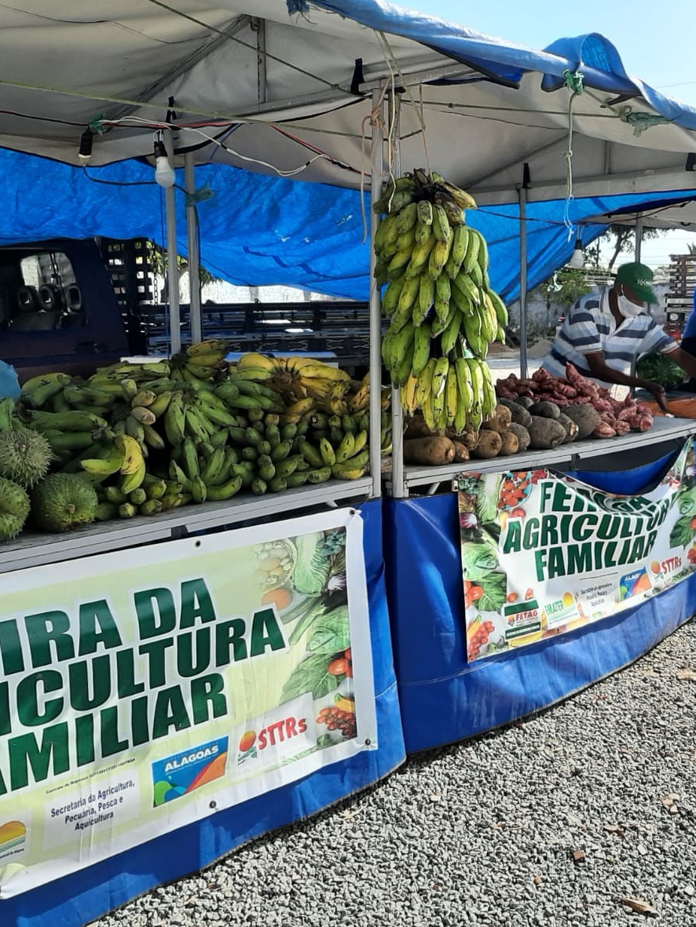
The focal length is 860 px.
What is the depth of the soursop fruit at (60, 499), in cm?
278.3
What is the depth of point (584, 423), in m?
4.809
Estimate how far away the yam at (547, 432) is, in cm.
440.6
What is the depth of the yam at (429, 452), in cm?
386.7
